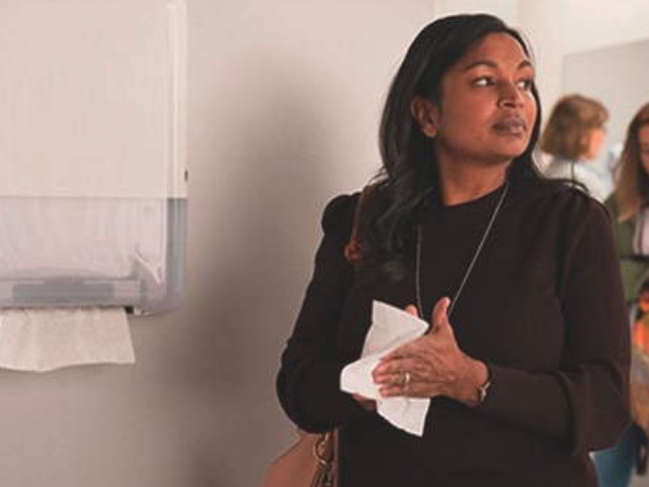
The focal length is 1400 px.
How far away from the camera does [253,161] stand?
2134mm

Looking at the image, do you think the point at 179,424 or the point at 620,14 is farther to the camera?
the point at 620,14

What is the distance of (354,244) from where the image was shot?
6.04 feet

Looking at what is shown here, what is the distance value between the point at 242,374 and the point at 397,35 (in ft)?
1.92

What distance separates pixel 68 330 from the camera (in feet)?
6.54

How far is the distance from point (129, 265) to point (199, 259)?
0.14 m

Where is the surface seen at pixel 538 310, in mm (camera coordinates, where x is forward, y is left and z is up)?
(1700, -260, -81)

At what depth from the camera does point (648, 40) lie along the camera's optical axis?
500 cm

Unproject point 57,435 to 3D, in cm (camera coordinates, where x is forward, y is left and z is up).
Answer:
(205, 38, -28)

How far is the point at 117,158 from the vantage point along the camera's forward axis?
1.98 m

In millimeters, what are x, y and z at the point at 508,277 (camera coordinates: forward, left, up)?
(1718, -227, -42)

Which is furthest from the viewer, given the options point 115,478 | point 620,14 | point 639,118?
point 620,14

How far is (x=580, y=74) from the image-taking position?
5.37 metres

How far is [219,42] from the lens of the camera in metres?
2.09

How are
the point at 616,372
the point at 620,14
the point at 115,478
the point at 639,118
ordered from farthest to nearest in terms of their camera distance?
the point at 620,14, the point at 639,118, the point at 115,478, the point at 616,372

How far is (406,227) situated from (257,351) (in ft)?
1.49

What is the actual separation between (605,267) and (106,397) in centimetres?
77

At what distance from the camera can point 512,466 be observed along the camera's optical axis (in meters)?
1.71

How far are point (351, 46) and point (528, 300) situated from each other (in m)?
0.65

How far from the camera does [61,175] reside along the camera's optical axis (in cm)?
196

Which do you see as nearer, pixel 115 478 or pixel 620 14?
pixel 115 478

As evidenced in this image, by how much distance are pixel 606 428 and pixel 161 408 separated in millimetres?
705

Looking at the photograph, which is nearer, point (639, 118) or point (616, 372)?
point (616, 372)
